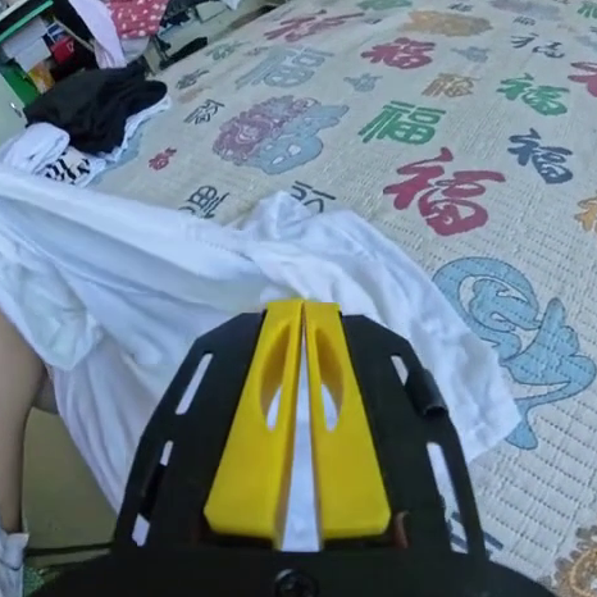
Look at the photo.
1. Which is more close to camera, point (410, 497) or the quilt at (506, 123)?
point (410, 497)
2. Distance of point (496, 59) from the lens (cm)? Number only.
47.9
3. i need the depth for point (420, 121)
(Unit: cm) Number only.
42.6
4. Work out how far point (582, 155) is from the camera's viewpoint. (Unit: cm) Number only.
33.9
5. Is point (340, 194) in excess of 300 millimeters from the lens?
yes
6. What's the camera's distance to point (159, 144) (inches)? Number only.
22.2
